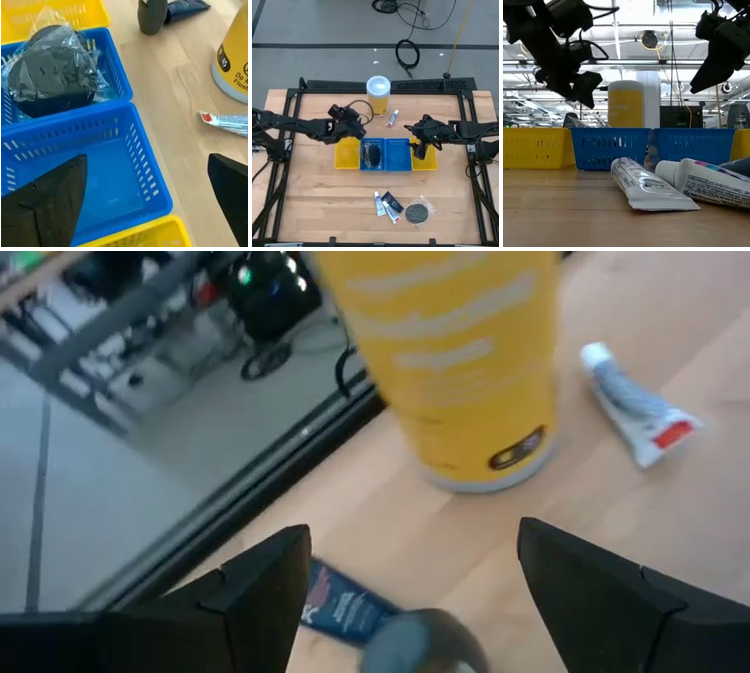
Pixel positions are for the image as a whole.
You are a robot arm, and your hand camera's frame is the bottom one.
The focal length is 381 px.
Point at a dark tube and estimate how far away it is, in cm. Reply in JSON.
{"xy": [351, 609], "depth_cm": 22.1}
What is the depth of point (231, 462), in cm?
180.0
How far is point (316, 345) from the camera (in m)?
2.095
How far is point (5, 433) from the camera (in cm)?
301.9
